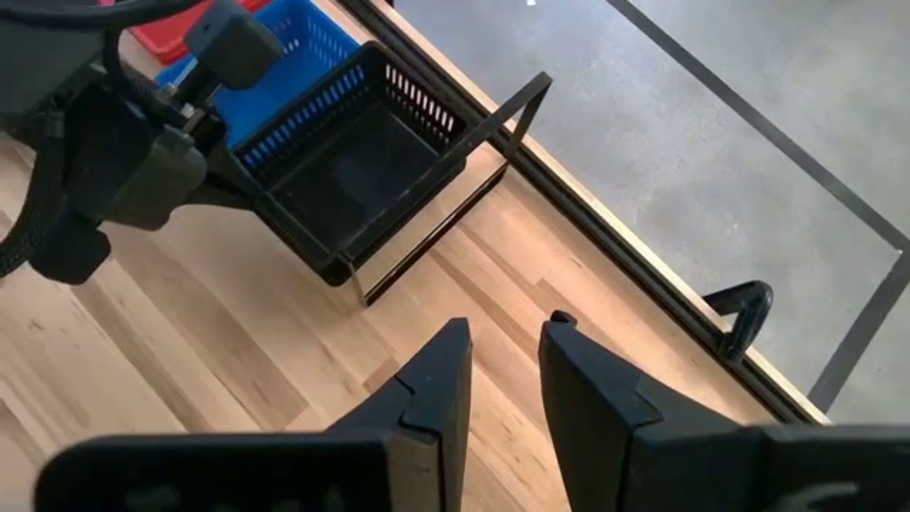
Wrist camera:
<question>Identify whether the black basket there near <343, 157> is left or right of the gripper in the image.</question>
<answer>left</answer>
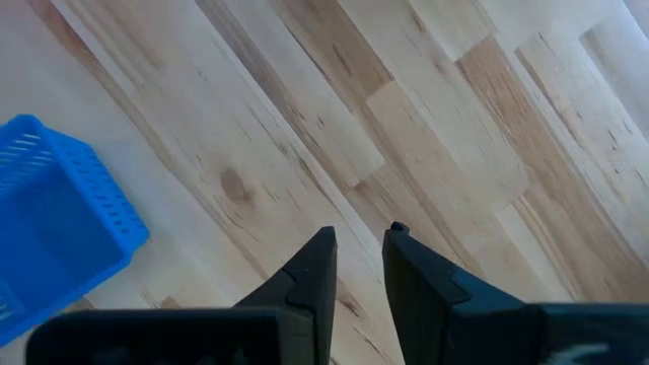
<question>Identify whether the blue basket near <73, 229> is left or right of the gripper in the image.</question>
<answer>left</answer>
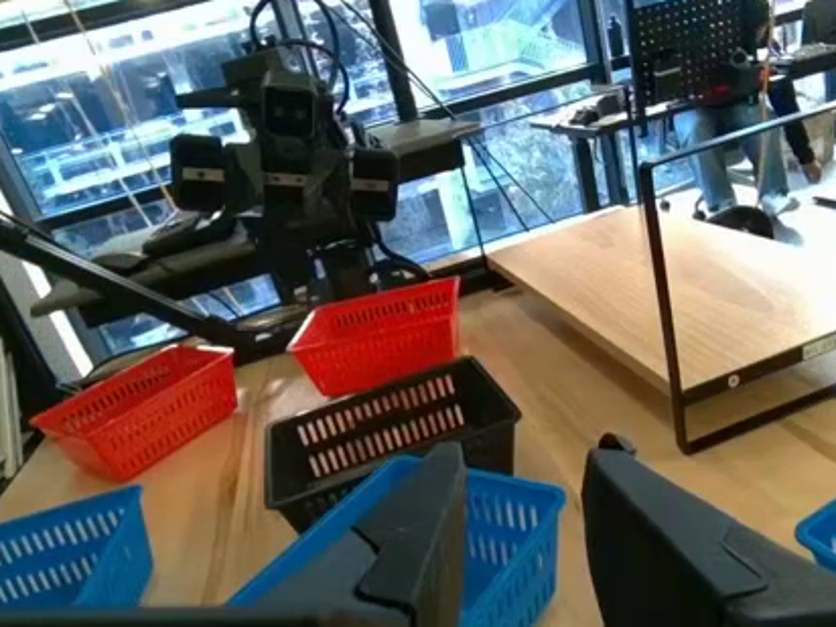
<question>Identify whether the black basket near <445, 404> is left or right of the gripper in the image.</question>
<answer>left</answer>
